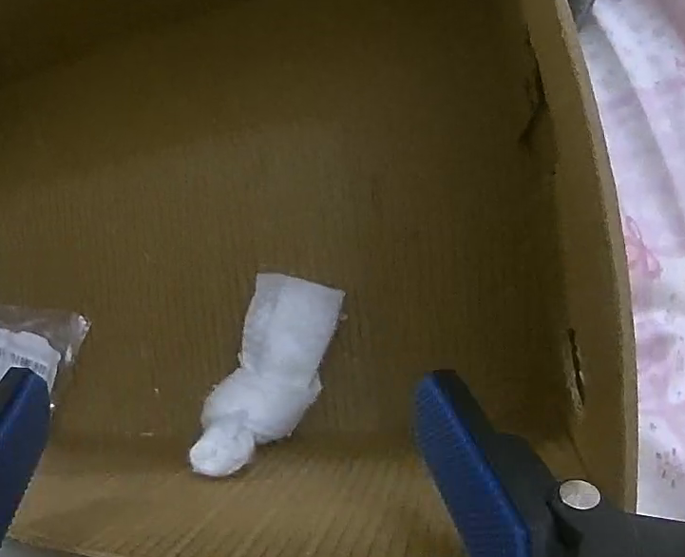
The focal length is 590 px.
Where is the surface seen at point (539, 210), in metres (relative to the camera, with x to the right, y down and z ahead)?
(0.064, -0.021, 0.182)

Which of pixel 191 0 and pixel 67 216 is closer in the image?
pixel 191 0

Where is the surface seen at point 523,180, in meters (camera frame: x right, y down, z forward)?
(0.063, -0.032, 0.193)

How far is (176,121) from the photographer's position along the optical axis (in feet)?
0.73

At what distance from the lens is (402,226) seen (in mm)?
203

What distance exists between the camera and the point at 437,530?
0.408ft

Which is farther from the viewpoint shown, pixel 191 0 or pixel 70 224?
pixel 70 224

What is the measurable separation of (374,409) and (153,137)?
13.8 cm

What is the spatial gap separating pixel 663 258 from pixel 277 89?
16.0 cm

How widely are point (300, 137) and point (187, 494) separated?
13.1cm

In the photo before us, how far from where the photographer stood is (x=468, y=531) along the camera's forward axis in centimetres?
8.8

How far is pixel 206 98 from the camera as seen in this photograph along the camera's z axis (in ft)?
0.72

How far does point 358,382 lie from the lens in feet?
0.67

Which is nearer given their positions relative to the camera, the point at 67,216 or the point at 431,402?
the point at 431,402

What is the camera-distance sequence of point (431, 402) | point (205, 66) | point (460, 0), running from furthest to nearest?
point (205, 66) → point (460, 0) → point (431, 402)

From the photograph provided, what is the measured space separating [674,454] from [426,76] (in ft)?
0.50

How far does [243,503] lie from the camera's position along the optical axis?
15.5 cm

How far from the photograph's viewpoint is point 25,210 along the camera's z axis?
0.24 m

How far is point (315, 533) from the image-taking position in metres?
0.13

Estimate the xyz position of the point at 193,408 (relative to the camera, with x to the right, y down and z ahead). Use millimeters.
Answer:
(-56, 50, 215)

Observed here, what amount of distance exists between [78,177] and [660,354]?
0.802ft

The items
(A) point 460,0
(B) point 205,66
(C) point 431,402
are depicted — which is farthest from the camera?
(B) point 205,66

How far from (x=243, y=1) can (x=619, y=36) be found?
6.52 inches
